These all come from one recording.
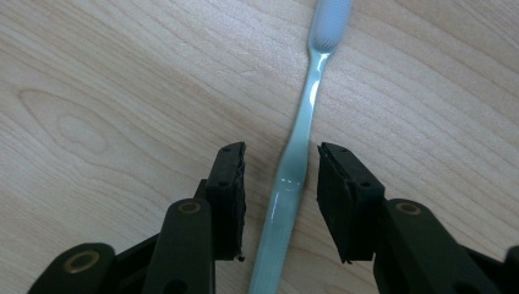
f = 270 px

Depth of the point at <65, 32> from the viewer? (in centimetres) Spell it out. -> eleven centimetres
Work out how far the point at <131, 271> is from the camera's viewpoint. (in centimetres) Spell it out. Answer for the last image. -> six centimetres
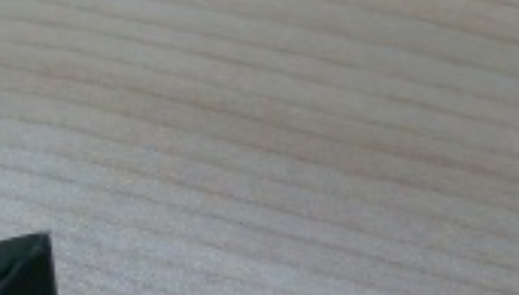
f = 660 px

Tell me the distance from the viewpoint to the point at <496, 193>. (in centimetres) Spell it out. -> eleven centimetres
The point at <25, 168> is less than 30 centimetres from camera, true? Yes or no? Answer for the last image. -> yes
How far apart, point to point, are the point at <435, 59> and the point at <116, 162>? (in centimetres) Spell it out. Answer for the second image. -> six centimetres
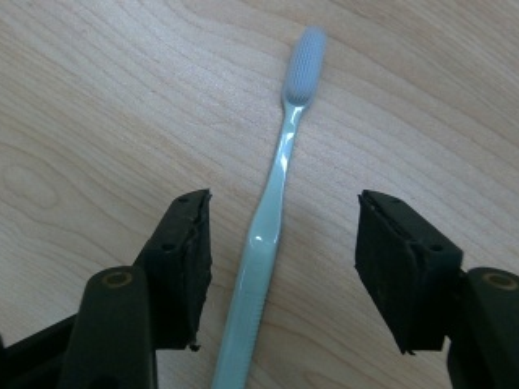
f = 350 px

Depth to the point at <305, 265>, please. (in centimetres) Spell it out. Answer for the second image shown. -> ten centimetres
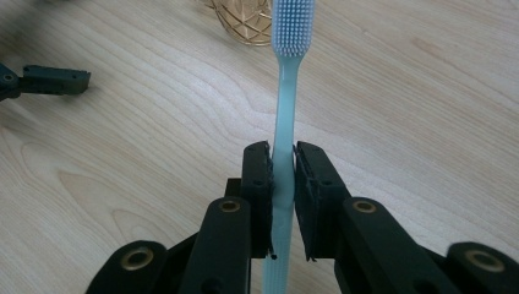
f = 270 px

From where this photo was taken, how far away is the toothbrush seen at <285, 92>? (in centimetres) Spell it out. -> eleven centimetres
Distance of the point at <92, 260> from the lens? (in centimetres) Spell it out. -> nineteen centimetres
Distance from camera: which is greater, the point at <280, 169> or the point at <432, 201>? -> the point at <432, 201>
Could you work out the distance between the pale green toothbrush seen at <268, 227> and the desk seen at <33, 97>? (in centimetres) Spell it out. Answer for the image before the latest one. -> eleven centimetres
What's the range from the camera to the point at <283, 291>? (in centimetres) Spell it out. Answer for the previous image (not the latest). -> fourteen centimetres
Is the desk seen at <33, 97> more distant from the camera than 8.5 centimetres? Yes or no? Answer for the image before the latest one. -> yes
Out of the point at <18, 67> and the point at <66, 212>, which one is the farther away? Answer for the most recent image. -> the point at <18, 67>
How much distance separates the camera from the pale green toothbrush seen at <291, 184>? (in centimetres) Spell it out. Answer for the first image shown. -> twelve centimetres
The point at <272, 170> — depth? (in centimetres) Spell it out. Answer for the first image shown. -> twelve centimetres
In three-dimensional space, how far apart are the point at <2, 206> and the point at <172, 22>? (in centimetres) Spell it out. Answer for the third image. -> ten centimetres
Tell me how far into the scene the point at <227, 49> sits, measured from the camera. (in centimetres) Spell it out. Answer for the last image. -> twenty-one centimetres
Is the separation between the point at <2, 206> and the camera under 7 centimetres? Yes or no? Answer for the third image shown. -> no
